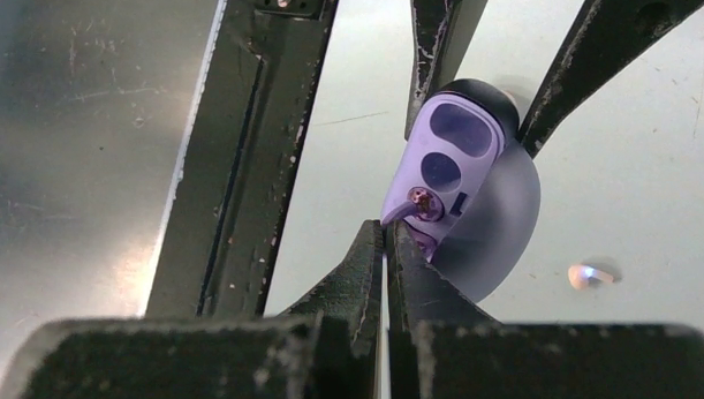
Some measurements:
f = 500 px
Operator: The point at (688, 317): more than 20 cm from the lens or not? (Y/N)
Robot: Y.
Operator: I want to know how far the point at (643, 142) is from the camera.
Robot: 35.0 cm.
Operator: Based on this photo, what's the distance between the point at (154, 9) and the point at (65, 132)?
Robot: 17.1 cm.
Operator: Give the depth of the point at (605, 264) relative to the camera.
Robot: 35.5 cm.
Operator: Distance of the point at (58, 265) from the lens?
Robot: 55.6 cm.
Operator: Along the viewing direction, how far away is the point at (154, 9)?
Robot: 54.0 cm.
